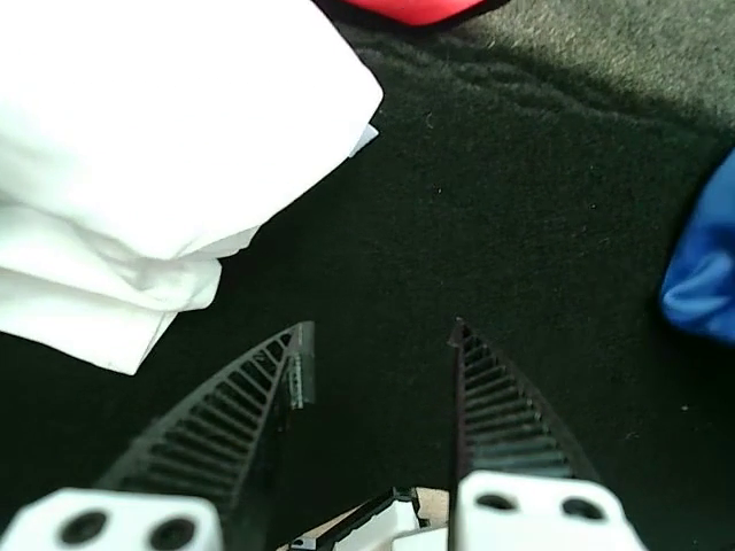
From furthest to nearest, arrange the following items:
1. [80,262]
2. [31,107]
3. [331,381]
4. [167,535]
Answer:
[331,381] → [80,262] → [31,107] → [167,535]

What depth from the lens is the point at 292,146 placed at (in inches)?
5.49

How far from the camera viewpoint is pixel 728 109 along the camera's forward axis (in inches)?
7.19

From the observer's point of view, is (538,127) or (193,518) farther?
(538,127)

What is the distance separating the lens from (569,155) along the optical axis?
18.8 cm

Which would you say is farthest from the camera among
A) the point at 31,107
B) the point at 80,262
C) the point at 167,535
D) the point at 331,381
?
the point at 331,381

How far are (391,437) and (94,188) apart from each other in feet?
0.57

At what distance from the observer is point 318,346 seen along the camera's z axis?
220 millimetres

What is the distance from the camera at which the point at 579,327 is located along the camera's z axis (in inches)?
8.70

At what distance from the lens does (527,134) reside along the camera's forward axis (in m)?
0.18

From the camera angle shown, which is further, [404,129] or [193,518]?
[404,129]

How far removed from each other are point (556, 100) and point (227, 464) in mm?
157

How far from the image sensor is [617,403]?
24.0 centimetres

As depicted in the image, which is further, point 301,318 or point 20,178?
point 301,318

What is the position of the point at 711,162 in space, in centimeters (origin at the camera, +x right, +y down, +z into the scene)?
(13.0, -3.9, 19.1)

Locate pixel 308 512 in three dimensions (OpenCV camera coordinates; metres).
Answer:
(-0.023, 0.123, 0.265)

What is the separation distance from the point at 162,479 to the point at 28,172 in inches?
3.22

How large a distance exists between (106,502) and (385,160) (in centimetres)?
14.1

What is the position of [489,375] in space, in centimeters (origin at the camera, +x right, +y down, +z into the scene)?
(2.9, 2.3, 11.1)

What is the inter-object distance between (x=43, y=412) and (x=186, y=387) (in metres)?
0.07

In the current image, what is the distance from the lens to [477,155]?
0.613ft

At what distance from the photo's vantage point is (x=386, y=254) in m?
0.20

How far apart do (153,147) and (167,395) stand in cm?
13.7
